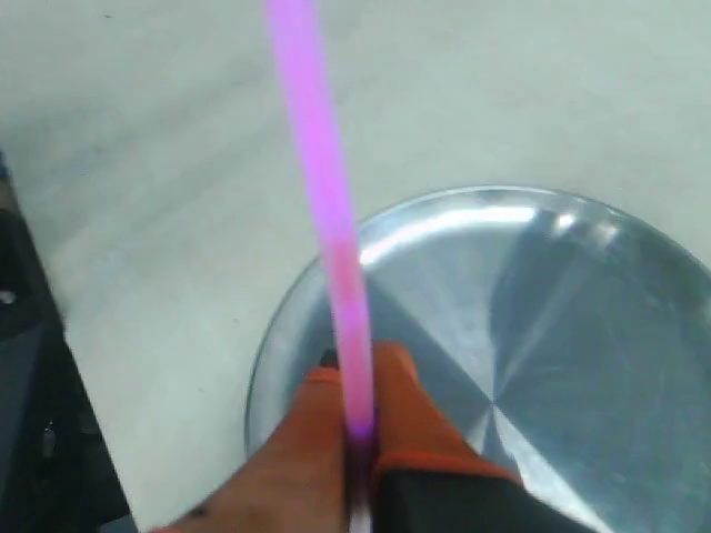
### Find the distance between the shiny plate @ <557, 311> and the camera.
0.306 m

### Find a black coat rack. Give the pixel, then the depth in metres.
black coat rack not found

